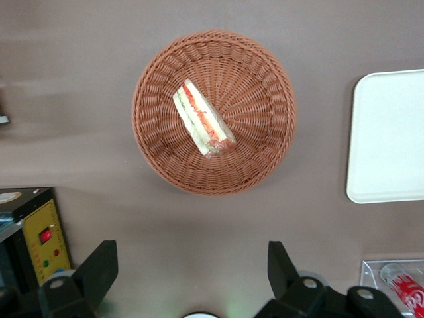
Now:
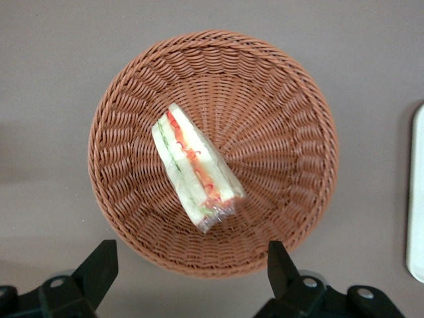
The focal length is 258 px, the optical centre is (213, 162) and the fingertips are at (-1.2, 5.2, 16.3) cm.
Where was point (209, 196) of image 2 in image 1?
[212, 138]
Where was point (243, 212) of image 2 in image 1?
[235, 154]
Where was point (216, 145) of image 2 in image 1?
[216, 108]
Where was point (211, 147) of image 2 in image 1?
[212, 109]
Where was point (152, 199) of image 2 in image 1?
[173, 145]
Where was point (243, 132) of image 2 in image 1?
[235, 98]
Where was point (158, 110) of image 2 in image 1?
[176, 83]
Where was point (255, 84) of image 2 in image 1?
[243, 65]
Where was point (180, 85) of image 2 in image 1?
[191, 66]
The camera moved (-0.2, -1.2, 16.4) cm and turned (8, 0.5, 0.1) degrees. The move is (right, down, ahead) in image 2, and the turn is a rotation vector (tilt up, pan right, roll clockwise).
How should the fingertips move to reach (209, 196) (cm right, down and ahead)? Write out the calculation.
In image 1: (212, 138)
Lens distortion: small
With the camera's turn undone = (212, 138) rotated by (-8, -0.5, -0.1) degrees = (210, 174)
Shift in y = 174 − 196 = -22 px
Pixels from centre = 174 − 162 = 12 px
Depth = (focal length × move down − pixels from centre × move ahead) ÷ shift = (258 × (-1.2) − 12 × 16.4) ÷ (-22) = (-309.6 − 196.8) ÷ (-22) = -506.4 ÷ (-22) = 23.0 cm
Right of the camera = (x − centre x) × depth ÷ focal length = (209 − 213) × 23.0 ÷ 258 = -0.4 cm
Down from the camera = (y − centre y) × depth ÷ focal length = (196 − 162) × 23.0 ÷ 258 = 3.0 cm
Offset = (right, down, depth) − fingertips = (-0.4, 3.0, 23.0) − (-1.2, 5.2, 16.3) = (0.8, -2.2, 6.7) cm
Would the fingertips close on that exact spot? no
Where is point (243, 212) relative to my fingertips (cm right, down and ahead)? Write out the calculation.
In image 1: (235, 154)
Lens distortion: small
With the camera's turn undone = (235, 154) rotated by (-8, -0.5, -0.1) degrees = (233, 190)
Shift in y = 190 − 212 = -22 px
Pixels from centre = 190 − 162 = 28 px
Depth = (focal length × move down − pixels from centre × move ahead) ÷ shift = (258 × (-1.2) − 28 × 16.4) ÷ (-22) = (-309.6 − 459.2) ÷ (-22) = -768.8 ÷ (-22) = 34.9 cm
Right of the camera = (x − centre x) × depth ÷ focal length = (243 − 213) × 34.9 ÷ 258 = 4.1 cm
Down from the camera = (y − centre y) × depth ÷ focal length = (212 − 162) × 34.9 ÷ 258 = 6.8 cm
Offset = (right, down, depth) − fingertips = (4.1, 6.8, 34.9) − (-1.2, 5.2, 16.3) = (5.3, 1.6, 18.6) cm
Would the fingertips close on that exact spot? no
